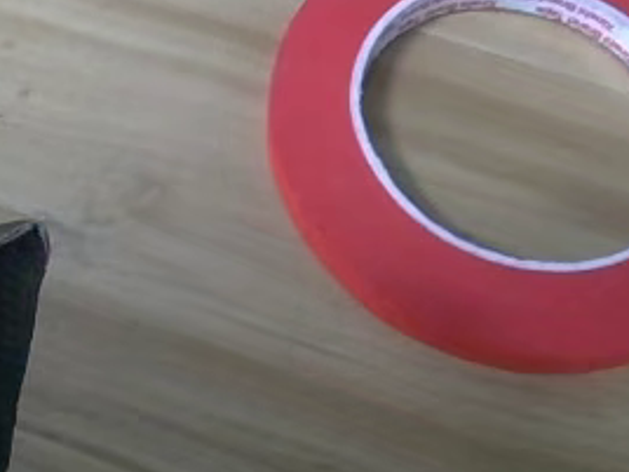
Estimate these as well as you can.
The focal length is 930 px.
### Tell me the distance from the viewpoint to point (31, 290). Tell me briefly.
9.9 centimeters from the camera.

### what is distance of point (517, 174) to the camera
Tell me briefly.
It's about 21.6 centimeters away.

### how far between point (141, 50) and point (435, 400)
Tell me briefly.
Close to 10.7 centimeters.

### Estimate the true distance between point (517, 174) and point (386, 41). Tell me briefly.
roughly 4.5 centimeters

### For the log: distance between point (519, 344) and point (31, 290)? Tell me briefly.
approx 11.6 centimeters

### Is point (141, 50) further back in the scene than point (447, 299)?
Yep.

